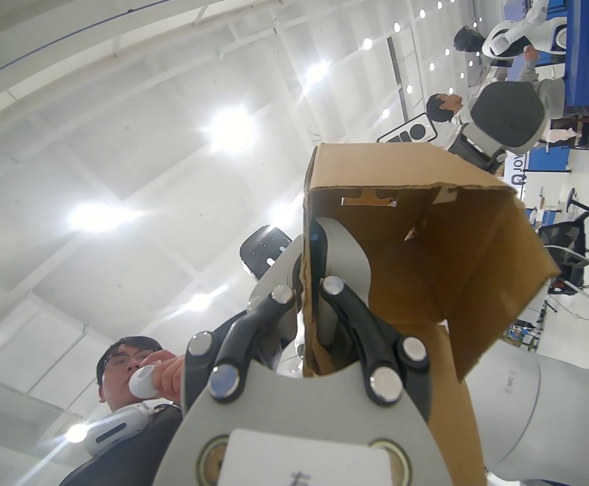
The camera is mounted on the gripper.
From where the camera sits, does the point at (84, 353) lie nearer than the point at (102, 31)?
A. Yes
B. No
B.
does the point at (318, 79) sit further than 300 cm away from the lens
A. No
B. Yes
B.
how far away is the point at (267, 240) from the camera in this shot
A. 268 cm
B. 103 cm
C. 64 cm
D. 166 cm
C.
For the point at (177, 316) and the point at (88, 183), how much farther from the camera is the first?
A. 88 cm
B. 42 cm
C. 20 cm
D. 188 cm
A.
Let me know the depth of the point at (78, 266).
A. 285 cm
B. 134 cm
A.
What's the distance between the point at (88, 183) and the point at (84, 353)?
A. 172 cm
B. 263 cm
B.
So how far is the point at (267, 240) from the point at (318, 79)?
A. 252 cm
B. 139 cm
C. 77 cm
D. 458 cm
D.
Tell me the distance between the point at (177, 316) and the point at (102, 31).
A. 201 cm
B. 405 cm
B.
